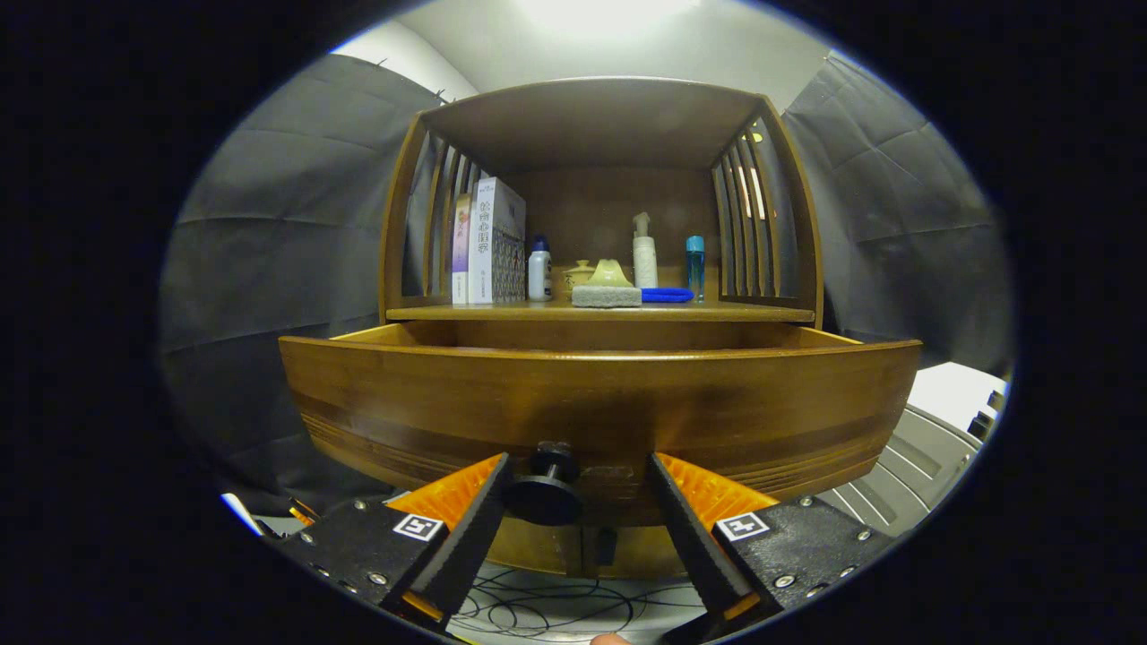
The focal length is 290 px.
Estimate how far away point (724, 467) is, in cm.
13.9
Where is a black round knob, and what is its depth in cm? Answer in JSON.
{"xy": [539, 498], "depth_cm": 11.3}
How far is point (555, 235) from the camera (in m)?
0.636
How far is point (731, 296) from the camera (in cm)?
52.9
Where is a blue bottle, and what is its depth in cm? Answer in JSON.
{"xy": [694, 245], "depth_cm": 50.4}
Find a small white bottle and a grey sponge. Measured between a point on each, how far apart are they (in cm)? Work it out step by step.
Small white bottle: pixel (539, 258), depth: about 51.5 cm
Grey sponge: pixel (591, 296), depth: about 29.9 cm
Offset in the image plane: about 14.4 cm
Depth offset = 51.5 - 29.9 = 21.6 cm
Straight-line distance = sqrt(offset in the image plane^2 + depth offset^2) = sqrt(14.4^2 + 21.6^2) = 26.0 cm
